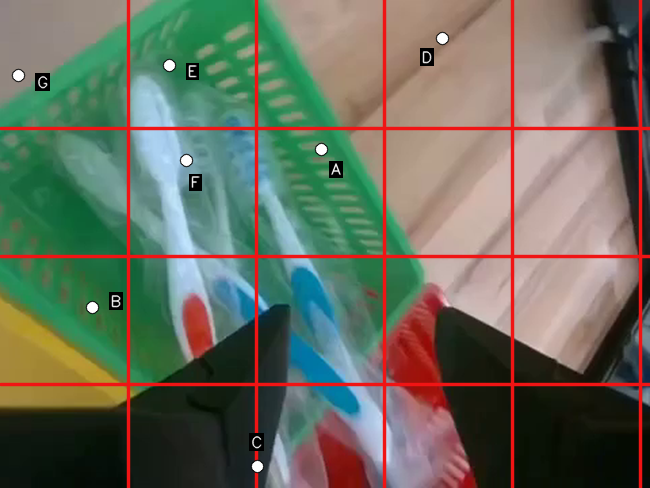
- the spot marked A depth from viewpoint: 17.6 cm.
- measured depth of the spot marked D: 26.5 cm.
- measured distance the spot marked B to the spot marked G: 8.7 cm.
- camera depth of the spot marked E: 17.5 cm.
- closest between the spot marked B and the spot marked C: The spot marked C.
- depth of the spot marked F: 14.5 cm.
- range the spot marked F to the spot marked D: 19.3 cm.
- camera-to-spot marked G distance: 15.3 cm.
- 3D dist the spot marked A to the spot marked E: 6.9 cm.
